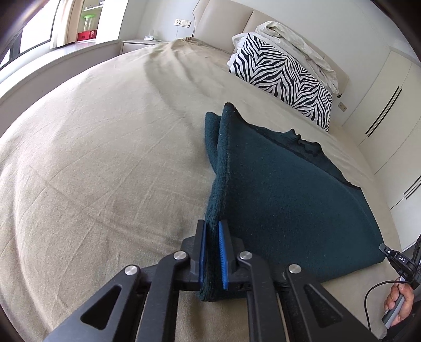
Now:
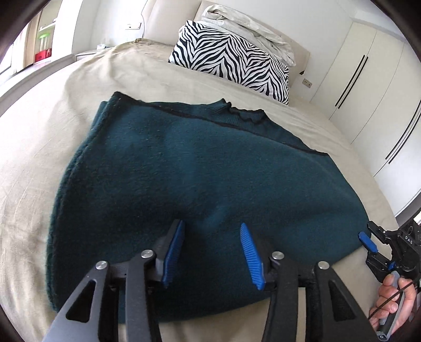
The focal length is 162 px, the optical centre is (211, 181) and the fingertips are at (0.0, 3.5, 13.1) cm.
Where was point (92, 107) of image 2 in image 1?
[192, 112]
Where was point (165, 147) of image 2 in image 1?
[275, 166]
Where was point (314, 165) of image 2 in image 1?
[350, 196]
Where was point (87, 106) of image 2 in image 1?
[186, 109]
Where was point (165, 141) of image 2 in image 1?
[273, 161]
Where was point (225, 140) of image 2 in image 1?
[305, 169]
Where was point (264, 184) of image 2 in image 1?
[328, 207]
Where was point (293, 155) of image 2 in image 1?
[339, 187]
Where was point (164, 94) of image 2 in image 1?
[247, 113]
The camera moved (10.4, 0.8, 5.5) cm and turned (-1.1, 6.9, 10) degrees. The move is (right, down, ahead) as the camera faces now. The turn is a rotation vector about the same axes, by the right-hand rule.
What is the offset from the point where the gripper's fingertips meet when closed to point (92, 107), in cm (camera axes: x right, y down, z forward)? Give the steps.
Same point in image 1: (192, 112)
Lens distortion: too large to triangulate
Estimated depth ≈ 17.5 cm
Right of the camera ≈ -17.8 cm
Down from the camera ≈ -11.1 cm
Offset = (right, down, depth) - fingertips = (-17.8, -11.1, 17.5) - (0.0, 3.5, 13.1) = (-17.8, -14.6, 4.4) cm
If I closed now, would that point be between the fingertips? no
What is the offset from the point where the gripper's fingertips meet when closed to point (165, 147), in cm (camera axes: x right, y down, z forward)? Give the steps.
Same point in image 1: (275, 166)
Lens distortion: too large to triangulate
Estimated depth ≈ 15.5 cm
Right of the camera ≈ -4.6 cm
Down from the camera ≈ -3.4 cm
Offset = (right, down, depth) - fingertips = (-4.6, -3.4, 15.5) - (0.0, 3.5, 13.1) = (-4.6, -6.9, 2.4) cm
If I closed now, would that point be between the fingertips? no
